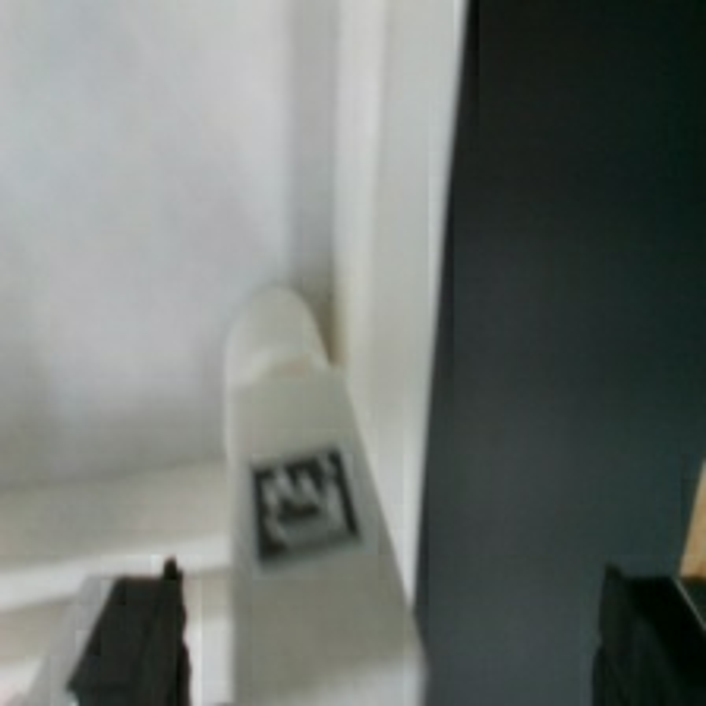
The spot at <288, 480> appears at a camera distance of 0.111 meters.
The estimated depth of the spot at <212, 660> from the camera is 0.159 meters.
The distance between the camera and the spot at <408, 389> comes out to 0.158 meters.
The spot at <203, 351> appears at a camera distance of 0.163 meters.
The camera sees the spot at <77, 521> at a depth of 0.153 meters.
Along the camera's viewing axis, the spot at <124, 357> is 0.158 meters out.
